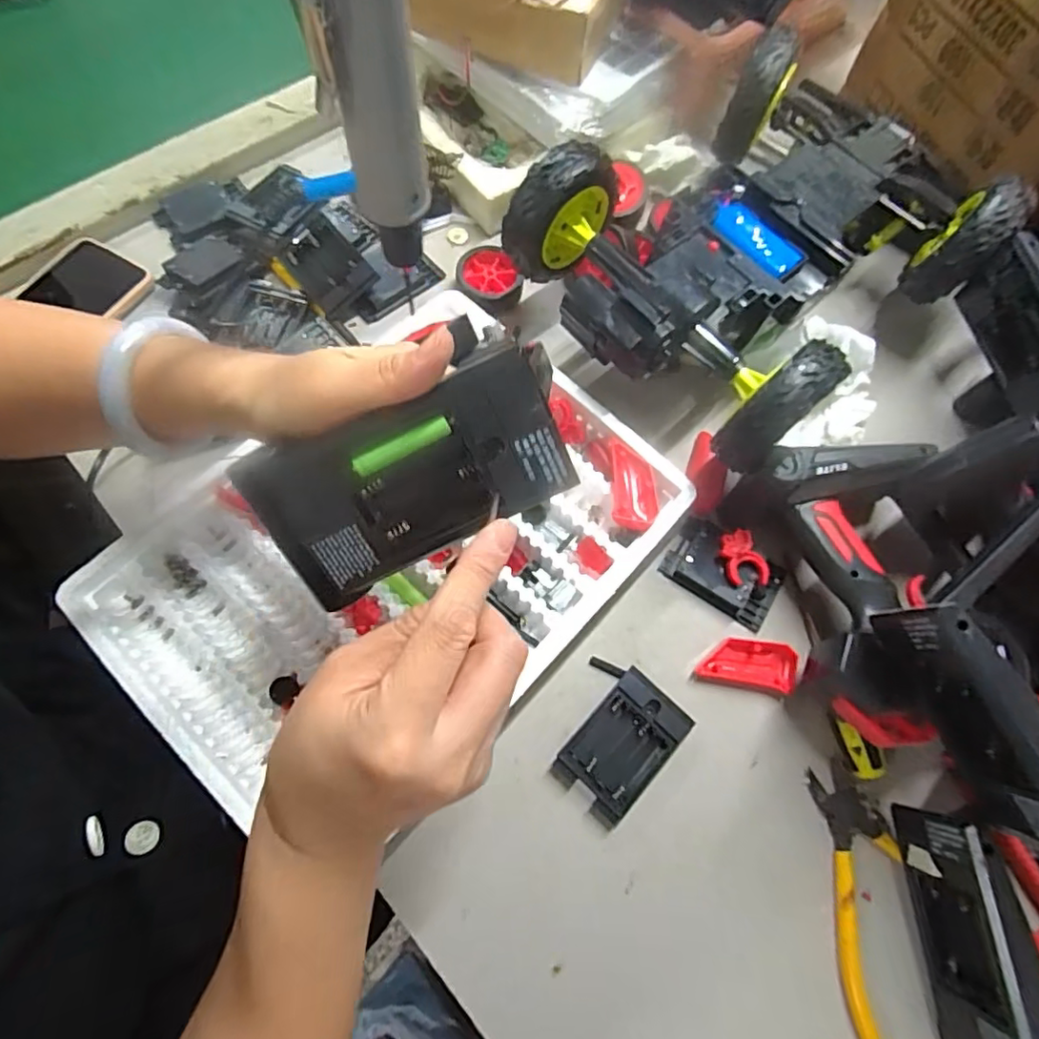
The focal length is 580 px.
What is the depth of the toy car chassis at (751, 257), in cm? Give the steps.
Opposite edges: (502, 241), (1031, 194)
True size ≈ 39.3 cm
Size in the image = √((1031 − 502)² + (241 − 194)²) = 531 px
Distance = focal length × true size / size in the image = 580 × 39.3 / 531 = 42.9 cm
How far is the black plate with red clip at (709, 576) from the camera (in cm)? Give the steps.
Opposite edges: (674, 543), (772, 604)
True size ≈ 8.3 cm
Size in the image = √((772 − 674)² + (604 − 543)²) = 115 px
Distance = focal length × true size / size in the image = 580 × 8.3 / 115 = 41.9 cm
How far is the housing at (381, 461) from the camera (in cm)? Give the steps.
Opposite edges: (261, 527), (549, 374)
True size ≈ 14.2 cm
Size in the image = √((549 − 261)² + (527 − 374)²) = 326 px
Distance = focal length × true size / size in the image = 580 × 14.2 / 326 = 25.3 cm
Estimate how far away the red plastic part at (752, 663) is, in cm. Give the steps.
Opposite edges: (699, 660), (797, 680)
True size ≈ 6.9 cm
Size in the image = √((797 − 699)² + (680 − 660)²) = 100 px
Distance = focal length × true size / size in the image = 580 × 6.9 / 100 = 40.0 cm
